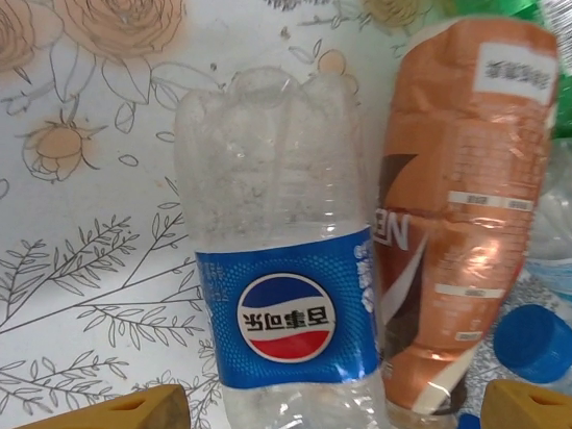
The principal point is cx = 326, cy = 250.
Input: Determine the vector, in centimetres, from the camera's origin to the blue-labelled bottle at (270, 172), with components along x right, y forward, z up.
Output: (-1.5, 10.6, 2.0)
